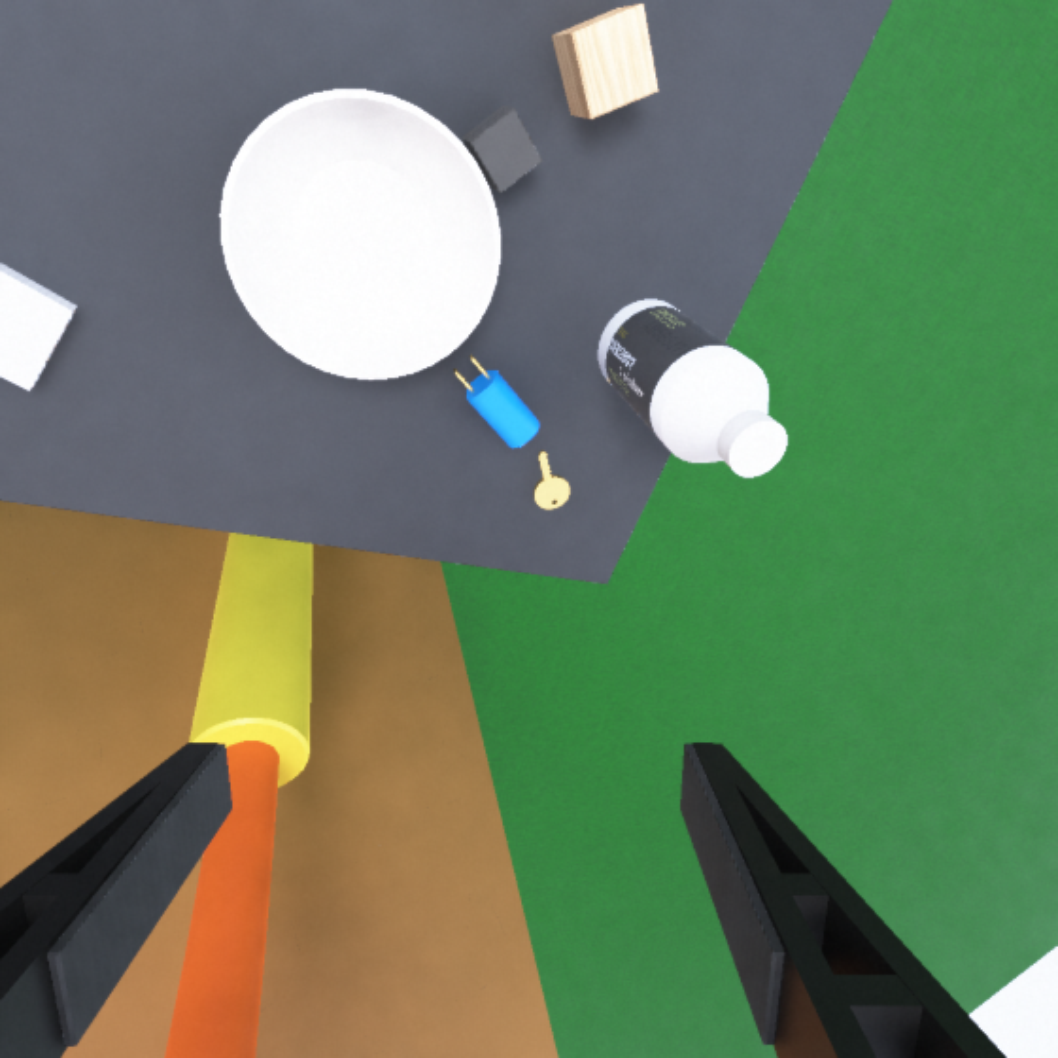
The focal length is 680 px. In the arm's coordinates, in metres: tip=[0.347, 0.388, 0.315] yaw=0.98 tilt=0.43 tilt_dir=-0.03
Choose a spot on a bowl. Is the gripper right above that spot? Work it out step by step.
Bowl: pixel (359, 235)
Going straight down, the gripper lands at: (359, 262)
Error right in the picture ≈ 0.002 m
Error up in the picture ≈ 0.013 m
Picture right, in the arm's axes = (cos(yaw), sin(yaw)) = (cos(0.98), sin(0.98)) = (0.557, 0.830)
Picture up, in the arm's axes = (-sin(yaw), cos(yaw)) = (-0.830, 0.557)
Move = error right × picture right + error up × picture up = 0.002 × (0.557, 0.830) + 0.013 × (-0.830, 0.557) = (-0.010, 0.009) m
Target = tip + move = (0.347, 0.388) + (-0.010, 0.009) = (0.337, 0.397) m
Distance to move = √((-0.010)² + 0.009²) = 0.013 m
Lined up (within 0.02 m)? 0.013 < 0.02, so yes
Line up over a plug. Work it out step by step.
Plug: pixel (501, 407)
Going straight down, the gripper lands at: (359, 262)
Error right in the picture ≈ 0.073 m
Error up in the picture ≈ -0.084 m
Picture right, in the arm's axes = (cos(yaw), sin(yaw)) = (cos(0.98), sin(0.98)) = (0.557, 0.830)
Picture up, in the arm's axes = (-sin(yaw), cos(yaw)) = (-0.830, 0.557)
Move = error right × picture right + error up × picture up = 0.073 × (0.557, 0.830) + (-0.084) × (-0.830, 0.557) = (0.110, 0.014) m
Target = tip + move = (0.347, 0.388) + (0.110, 0.014) = (0.457, 0.402) m
Distance to move = √(0.110² + 0.014²) = 0.111 m
Lined up before the move (within 0.02 m)? 0.111 ≥ 0.02, so no
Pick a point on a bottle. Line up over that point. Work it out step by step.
Bottle: pixel (690, 388)
Going straight down, the gripper lands at: (359, 262)
Error right in the picture ≈ 0.152 m
Error up in the picture ≈ -0.046 m
Picture right, in the arm's axes = (cos(yaw), sin(yaw)) = (cos(0.98), sin(0.98)) = (0.557, 0.830)
Picture up, in the arm's axes = (-sin(yaw), cos(yaw)) = (-0.830, 0.557)
Move = error right × picture right + error up × picture up = 0.152 × (0.557, 0.830) + (-0.046) × (-0.830, 0.557) = (0.123, 0.101) m
Target = tip + move = (0.347, 0.388) + (0.123, 0.101) = (0.470, 0.489) m
Distance to move = √(0.123² + 0.101²) = 0.159 m
Lined up before the move (within 0.02 m)? 0.159 ≥ 0.02, so no
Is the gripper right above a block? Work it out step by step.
Block: pixel (501, 148)
Going straight down, the gripper lands at: (359, 262)
Error right in the picture ≈ 0.075 m
Error up in the picture ≈ 0.054 m
Picture right, in the arm's axes = (cos(yaw), sin(yaw)) = (cos(0.98), sin(0.98)) = (0.557, 0.830)
Picture up, in the arm's axes = (-sin(yaw), cos(yaw)) = (-0.830, 0.557)
Move = error right × picture right + error up × picture up = 0.075 × (0.557, 0.830) + 0.054 × (-0.830, 0.557) = (-0.003, 0.092) m
Target = tip + move = (0.347, 0.388) + (-0.003, 0.092) = (0.344, 0.480) m
Distance to move = √((-0.003)² + 0.092²) = 0.092 m
Lined up (within 0.02 m)? 0.092 ≥ 0.02, so no
